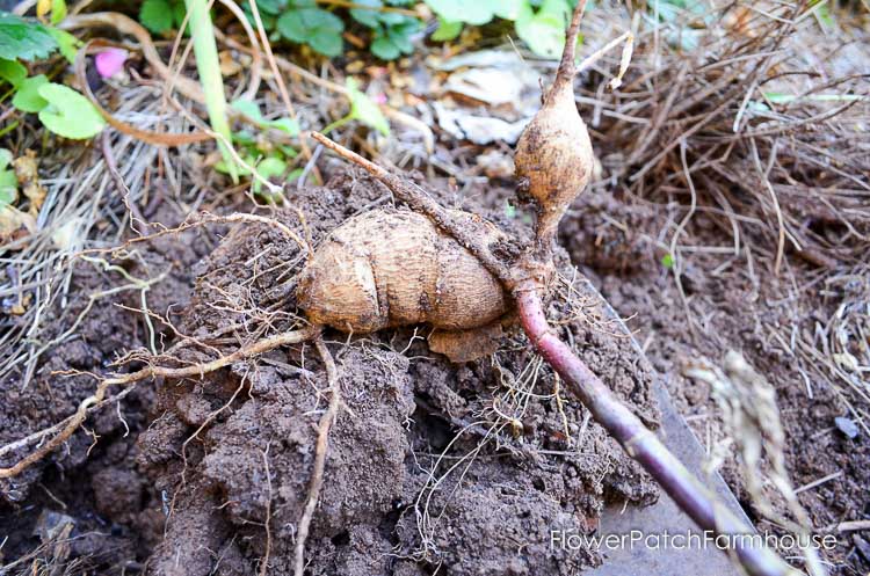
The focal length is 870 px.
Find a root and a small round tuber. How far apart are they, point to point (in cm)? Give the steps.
Root: pixel (427, 209), depth: about 32.2 cm
Small round tuber: pixel (399, 277), depth: about 30.9 cm
Gap across the image: about 2.7 cm
Depth gap = 32.2 - 30.9 = 1.3 cm
Distance = sqrt(gap across the image^2 + depth gap^2) = sqrt(2.7^2 + 1.3^2) = 3.0 cm
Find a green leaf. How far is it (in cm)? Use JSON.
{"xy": [70, 112], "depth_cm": 38.9}
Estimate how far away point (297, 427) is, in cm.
28.4
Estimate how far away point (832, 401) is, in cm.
40.1
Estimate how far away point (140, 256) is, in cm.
38.7
